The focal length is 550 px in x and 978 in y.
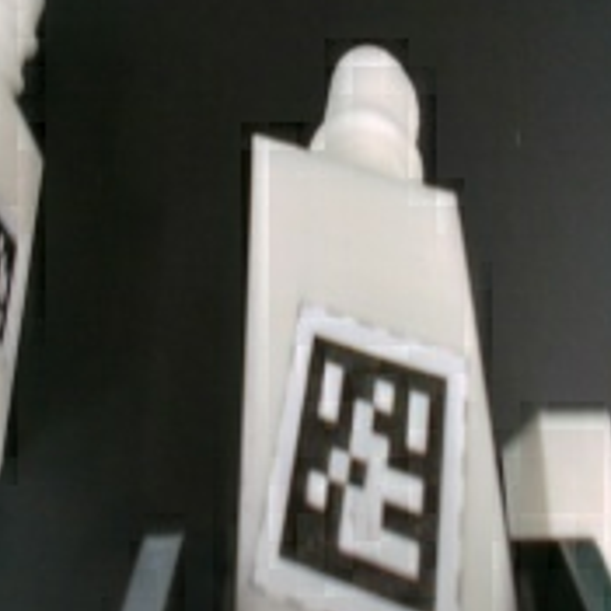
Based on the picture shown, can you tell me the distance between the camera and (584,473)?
0.147 m

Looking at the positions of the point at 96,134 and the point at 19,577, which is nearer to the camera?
the point at 19,577

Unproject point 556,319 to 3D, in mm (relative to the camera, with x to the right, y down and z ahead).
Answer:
(88, 3, 190)

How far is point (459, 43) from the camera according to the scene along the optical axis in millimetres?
212

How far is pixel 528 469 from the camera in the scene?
0.158 metres

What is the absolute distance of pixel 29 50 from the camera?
0.190 metres

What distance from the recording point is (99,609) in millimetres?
168

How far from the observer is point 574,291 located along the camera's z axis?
192 millimetres

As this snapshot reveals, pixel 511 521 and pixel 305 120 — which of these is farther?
pixel 305 120

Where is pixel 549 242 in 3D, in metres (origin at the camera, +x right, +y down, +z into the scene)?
(0.088, -0.013, 0.196)

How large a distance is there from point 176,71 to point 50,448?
0.280 ft

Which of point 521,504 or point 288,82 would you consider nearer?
point 521,504

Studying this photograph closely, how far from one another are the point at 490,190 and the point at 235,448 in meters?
0.105

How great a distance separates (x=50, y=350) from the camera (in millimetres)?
183

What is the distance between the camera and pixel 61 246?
0.190m

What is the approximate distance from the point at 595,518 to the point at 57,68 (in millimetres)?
195

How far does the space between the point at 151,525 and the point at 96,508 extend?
1.7cm

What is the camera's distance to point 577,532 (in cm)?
14.4

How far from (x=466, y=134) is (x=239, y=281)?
90mm

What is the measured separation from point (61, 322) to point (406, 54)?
135 millimetres

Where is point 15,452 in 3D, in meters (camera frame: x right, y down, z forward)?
(-0.090, 0.025, 0.176)
